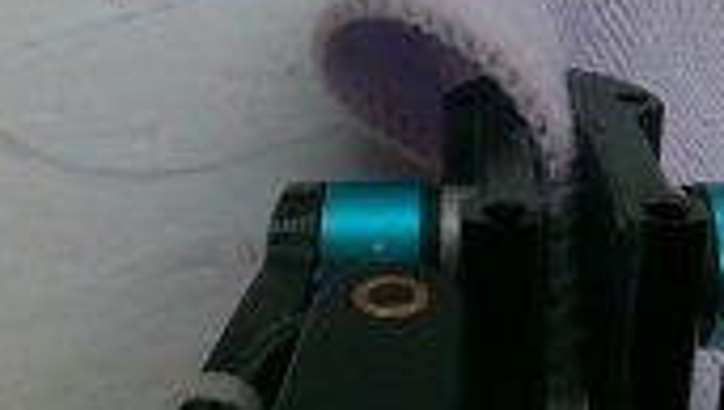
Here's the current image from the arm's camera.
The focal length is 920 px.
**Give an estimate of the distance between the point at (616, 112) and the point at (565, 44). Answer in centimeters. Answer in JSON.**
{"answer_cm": 2.6}

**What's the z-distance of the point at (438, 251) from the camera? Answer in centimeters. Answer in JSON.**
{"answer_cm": 8.1}

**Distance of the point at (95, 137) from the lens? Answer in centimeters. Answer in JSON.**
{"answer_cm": 11.1}

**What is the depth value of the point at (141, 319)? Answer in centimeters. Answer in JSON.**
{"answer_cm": 10.2}

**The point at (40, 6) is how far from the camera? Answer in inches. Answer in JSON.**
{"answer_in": 4.6}

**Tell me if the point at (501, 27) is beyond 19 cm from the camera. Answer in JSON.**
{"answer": false}

